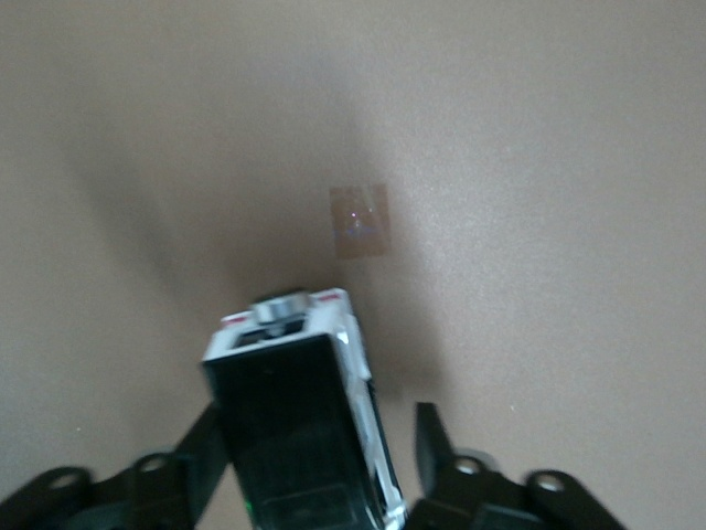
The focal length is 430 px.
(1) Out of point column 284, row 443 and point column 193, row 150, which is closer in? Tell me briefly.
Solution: point column 284, row 443
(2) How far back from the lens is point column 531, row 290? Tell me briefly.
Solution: The depth is 17.4 cm.
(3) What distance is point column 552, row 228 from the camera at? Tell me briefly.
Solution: About 17.1 cm.
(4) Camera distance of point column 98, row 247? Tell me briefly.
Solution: Roughly 17.5 cm.
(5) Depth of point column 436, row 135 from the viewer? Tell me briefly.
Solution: The depth is 16.8 cm.
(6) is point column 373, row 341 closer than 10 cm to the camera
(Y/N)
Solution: N
